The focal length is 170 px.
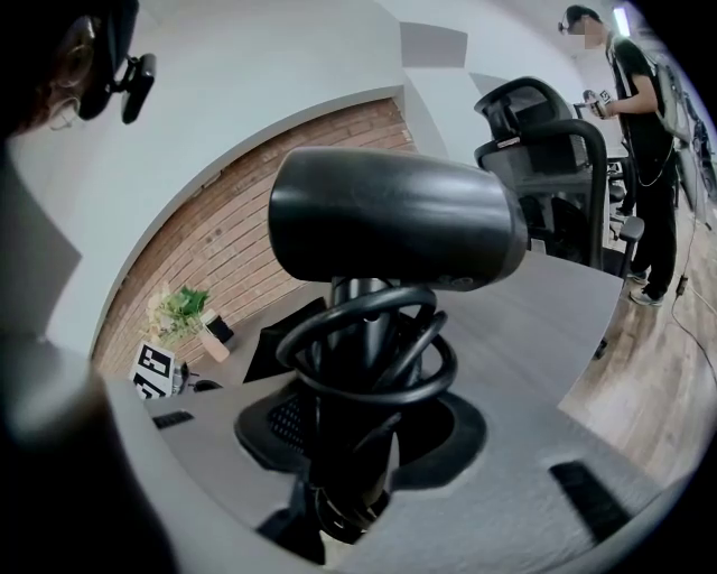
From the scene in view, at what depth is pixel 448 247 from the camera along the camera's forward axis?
6.8 cm

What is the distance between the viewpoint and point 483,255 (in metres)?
0.069

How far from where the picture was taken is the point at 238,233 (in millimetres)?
679

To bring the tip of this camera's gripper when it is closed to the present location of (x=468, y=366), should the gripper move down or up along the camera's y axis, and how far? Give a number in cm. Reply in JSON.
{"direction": "down", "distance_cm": 4.7}

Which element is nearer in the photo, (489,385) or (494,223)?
(494,223)

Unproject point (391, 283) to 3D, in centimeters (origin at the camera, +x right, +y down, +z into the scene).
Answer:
(1.5, 0.1, 8.0)

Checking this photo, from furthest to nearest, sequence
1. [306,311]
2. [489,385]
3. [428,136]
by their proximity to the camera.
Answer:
[428,136], [306,311], [489,385]

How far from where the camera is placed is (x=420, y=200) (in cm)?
6.2

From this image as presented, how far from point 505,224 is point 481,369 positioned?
17.2cm

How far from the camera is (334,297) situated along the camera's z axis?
7.9 cm

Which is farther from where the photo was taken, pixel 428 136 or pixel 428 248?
pixel 428 136

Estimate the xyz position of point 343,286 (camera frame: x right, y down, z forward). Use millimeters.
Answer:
(-8, 2, 77)

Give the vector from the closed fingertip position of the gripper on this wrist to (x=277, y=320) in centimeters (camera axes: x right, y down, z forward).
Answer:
(-29.8, 9.0, 46.8)

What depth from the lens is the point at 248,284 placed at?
0.759m

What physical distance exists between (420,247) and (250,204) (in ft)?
2.811

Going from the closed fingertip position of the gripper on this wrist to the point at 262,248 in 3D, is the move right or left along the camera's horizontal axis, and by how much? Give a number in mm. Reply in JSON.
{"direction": "left", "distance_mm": 454}

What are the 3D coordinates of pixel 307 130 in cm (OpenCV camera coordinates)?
(-23.9, -68.3, 59.5)

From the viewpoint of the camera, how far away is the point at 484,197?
0.062m

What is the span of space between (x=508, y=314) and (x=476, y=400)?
0.134 meters

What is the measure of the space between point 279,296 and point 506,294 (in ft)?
2.874

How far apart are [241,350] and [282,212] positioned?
0.616 m

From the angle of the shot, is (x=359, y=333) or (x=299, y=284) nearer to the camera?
(x=359, y=333)

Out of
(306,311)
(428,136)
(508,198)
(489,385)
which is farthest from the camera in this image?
(428,136)

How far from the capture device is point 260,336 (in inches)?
18.73

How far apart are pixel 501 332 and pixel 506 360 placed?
43 mm

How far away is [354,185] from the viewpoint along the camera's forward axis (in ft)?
0.205

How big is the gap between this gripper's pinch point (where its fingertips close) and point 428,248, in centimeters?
8.5
